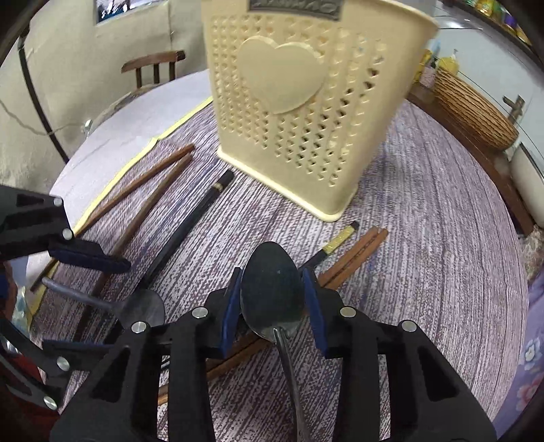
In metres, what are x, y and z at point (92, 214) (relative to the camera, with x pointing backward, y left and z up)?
(-0.145, 0.172, 0.005)

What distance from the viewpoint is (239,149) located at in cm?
16.9

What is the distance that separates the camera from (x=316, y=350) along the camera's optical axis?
109 mm

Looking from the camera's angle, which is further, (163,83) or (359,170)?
(163,83)

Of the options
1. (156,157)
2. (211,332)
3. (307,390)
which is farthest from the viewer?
(156,157)

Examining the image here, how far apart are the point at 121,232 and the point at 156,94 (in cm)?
28.0

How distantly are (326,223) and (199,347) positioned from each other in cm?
12.8

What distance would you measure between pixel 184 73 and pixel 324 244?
36.67 inches

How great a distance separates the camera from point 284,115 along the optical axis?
0.116 metres

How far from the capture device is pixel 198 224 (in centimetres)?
15.1

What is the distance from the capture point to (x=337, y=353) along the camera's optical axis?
6.3cm

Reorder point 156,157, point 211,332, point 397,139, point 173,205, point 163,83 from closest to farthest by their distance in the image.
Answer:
1. point 211,332
2. point 173,205
3. point 156,157
4. point 397,139
5. point 163,83

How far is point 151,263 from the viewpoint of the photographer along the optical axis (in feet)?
0.427

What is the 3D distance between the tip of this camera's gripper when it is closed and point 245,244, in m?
0.032

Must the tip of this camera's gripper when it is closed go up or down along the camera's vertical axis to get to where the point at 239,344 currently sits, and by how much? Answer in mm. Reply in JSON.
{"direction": "down", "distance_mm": 37}

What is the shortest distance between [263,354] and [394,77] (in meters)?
0.158

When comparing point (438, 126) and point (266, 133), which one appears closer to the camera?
point (266, 133)

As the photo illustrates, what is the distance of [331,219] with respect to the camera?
15.9 centimetres

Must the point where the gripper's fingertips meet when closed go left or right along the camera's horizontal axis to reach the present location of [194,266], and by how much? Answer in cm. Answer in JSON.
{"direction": "left", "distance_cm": 5.4}

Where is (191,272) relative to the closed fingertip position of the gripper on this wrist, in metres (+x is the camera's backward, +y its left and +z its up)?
(-0.001, 0.055, 0.001)

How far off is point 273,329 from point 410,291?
113 mm

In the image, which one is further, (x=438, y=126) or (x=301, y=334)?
(x=438, y=126)

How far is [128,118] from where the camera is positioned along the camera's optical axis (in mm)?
236

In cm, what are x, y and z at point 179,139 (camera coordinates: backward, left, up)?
(-20.5, 10.4, 9.0)

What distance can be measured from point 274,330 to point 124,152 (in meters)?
0.241

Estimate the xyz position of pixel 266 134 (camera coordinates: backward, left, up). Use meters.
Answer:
(-0.137, 0.004, 0.059)

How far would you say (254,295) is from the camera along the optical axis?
0.102 meters
